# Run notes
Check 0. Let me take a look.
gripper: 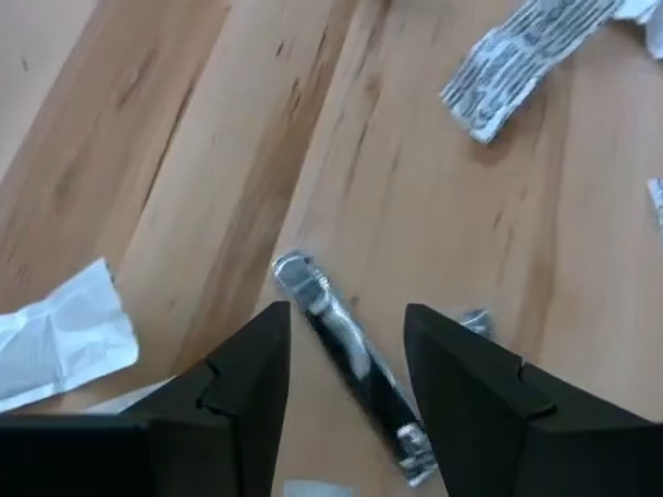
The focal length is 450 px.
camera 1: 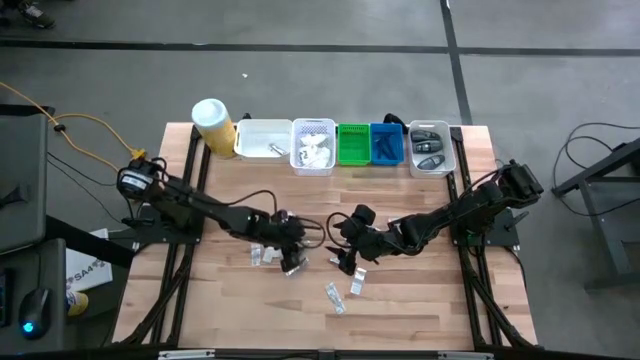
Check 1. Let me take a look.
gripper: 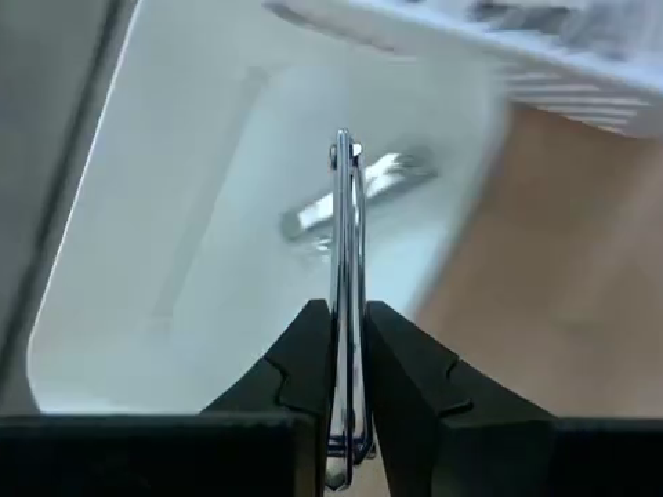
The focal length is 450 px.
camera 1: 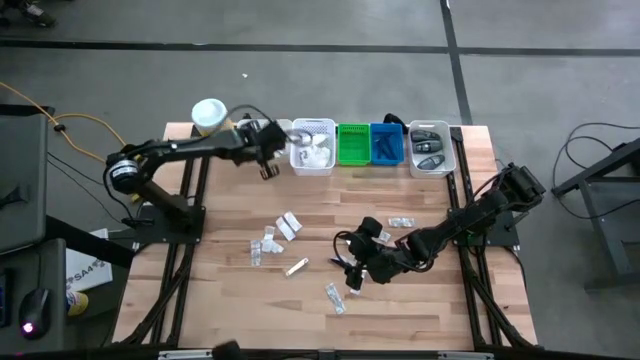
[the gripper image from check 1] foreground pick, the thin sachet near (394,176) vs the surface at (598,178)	surface at (598,178)
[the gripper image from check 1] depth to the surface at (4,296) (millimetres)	1575
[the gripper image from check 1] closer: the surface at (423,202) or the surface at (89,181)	surface at (89,181)
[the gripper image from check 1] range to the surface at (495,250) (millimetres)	186
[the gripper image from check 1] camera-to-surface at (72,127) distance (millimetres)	1412
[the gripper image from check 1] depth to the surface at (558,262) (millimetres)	176
